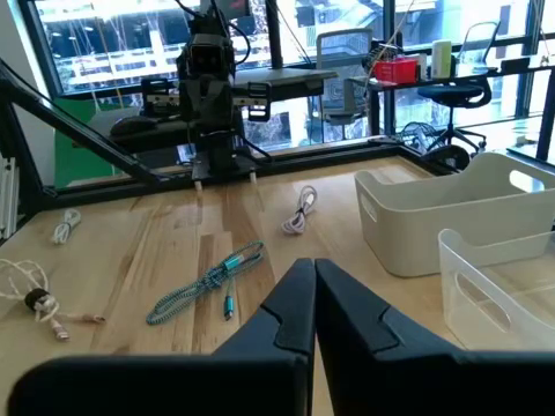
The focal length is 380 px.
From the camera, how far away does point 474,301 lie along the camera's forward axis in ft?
1.08

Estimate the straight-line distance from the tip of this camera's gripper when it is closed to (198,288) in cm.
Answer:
31.7

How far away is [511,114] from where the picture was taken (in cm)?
377.7

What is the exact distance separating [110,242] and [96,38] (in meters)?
3.31

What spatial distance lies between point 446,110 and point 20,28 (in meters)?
3.69

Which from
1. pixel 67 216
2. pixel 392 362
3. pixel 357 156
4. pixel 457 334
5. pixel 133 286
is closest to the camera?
pixel 392 362

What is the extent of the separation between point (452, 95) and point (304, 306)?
3.41 m

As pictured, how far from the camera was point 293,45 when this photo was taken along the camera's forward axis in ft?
10.84

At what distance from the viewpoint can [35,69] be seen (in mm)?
3081

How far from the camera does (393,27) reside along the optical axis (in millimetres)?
3246

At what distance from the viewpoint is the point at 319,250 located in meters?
0.47

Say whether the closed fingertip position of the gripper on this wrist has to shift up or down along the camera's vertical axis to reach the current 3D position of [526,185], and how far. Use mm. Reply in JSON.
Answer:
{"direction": "up", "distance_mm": 45}

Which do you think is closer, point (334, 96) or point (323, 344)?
point (323, 344)

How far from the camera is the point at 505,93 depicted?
12.134 ft

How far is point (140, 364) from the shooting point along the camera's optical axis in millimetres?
35

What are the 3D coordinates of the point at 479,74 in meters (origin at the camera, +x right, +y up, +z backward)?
(1.263, 0.835, -2.308)

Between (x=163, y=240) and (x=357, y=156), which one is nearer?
(x=163, y=240)

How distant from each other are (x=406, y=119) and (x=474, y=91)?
2.062ft

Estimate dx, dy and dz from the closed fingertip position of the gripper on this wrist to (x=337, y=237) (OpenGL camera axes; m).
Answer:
(0.066, -0.020, -0.384)

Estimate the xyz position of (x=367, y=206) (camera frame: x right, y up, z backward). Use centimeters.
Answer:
(10.4, 0.2, -43.2)

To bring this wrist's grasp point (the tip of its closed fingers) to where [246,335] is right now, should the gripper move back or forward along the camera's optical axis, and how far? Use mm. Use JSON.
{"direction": "back", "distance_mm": 46}

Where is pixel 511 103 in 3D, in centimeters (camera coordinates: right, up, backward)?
(237.9, 106.3, -373.8)

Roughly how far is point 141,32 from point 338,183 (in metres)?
3.19

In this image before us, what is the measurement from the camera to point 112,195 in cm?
72.6

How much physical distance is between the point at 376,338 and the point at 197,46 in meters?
0.54

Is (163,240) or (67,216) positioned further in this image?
(67,216)

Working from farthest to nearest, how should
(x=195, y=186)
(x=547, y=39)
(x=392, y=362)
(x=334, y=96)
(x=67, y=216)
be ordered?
(x=547, y=39), (x=334, y=96), (x=195, y=186), (x=67, y=216), (x=392, y=362)
